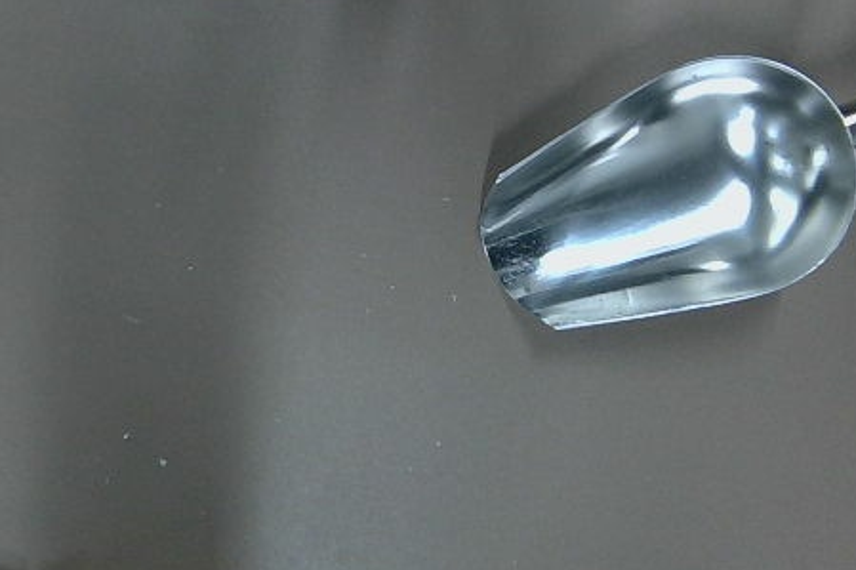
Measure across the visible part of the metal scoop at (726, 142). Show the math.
Physical size: about 9.6 cm
Opposite edges: (709, 60), (759, 293)
Apparent size = sqrt((759 - 709)^2 + (293 - 60)^2) = 238 px
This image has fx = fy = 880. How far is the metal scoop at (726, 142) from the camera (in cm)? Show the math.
Depth = focal length * physical size / apparent size = 880 * 9.6 / 238 = 35.5 cm
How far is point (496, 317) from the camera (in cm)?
38.3
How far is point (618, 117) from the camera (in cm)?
35.7
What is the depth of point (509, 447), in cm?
38.2
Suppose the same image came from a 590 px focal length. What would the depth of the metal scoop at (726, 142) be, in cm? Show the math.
Depth = focal length * physical size / apparent size = 590 * 9.6 / 238 = 23.8 cm
